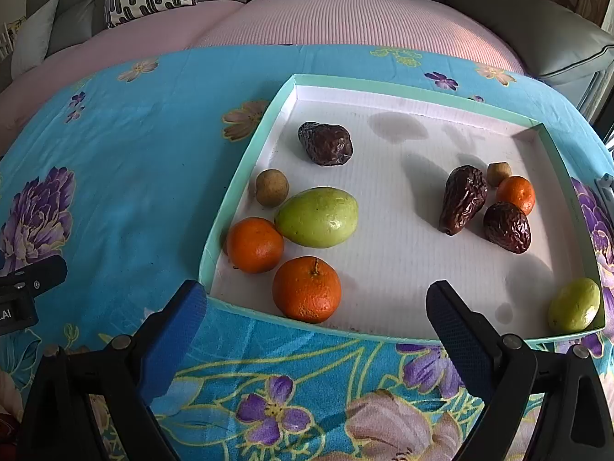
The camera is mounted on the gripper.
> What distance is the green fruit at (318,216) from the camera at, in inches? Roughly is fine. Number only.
7
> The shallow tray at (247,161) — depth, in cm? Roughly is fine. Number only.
20
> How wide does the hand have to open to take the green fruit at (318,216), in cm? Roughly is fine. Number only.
5
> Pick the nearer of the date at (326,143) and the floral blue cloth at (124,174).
date
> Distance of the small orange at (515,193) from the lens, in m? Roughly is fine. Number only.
0.18
